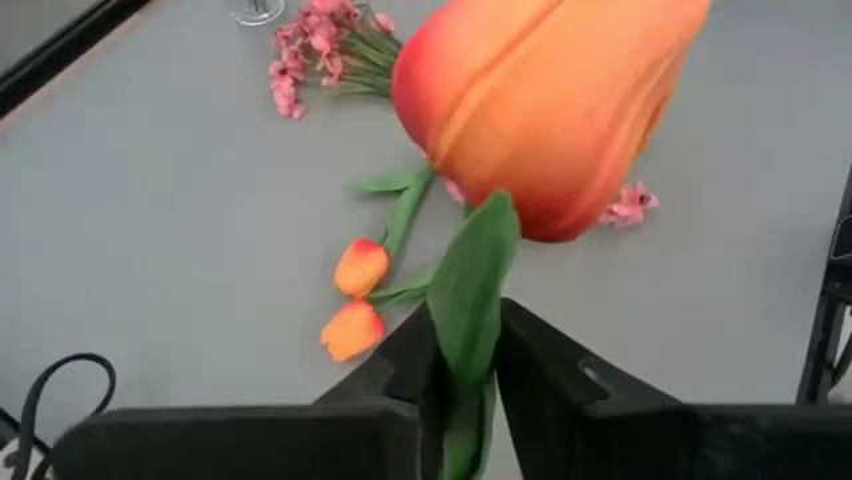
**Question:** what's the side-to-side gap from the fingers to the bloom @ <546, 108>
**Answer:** Maybe 1.3 cm right.

